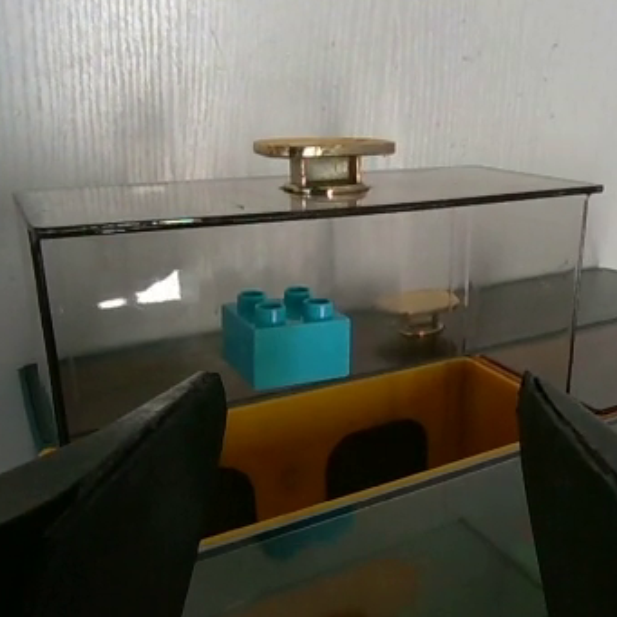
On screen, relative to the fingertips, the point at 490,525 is lower.
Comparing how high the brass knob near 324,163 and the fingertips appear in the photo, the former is higher.
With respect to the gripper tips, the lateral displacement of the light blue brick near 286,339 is 3 cm left.
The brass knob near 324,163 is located 8 cm from the end effector's fingertips.
